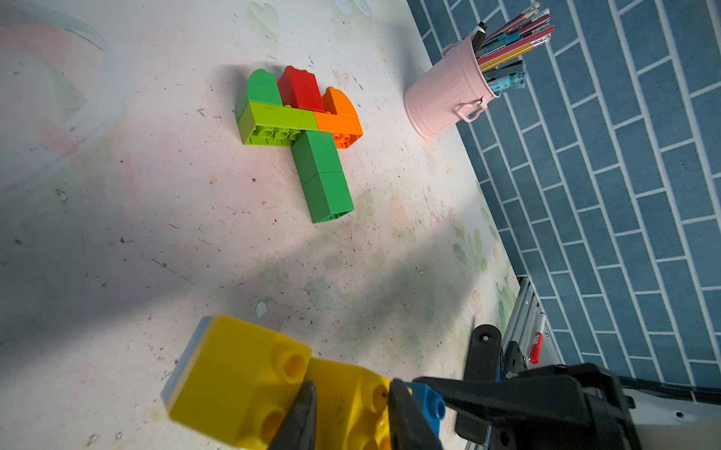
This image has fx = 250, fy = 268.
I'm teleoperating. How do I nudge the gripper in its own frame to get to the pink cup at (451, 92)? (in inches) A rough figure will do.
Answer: It's 6 inches to the right, 4 inches up and 14 inches forward in the gripper's frame.
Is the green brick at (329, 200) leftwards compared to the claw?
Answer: Yes
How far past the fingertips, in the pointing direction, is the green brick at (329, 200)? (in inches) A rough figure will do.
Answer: Approx. 7 inches.
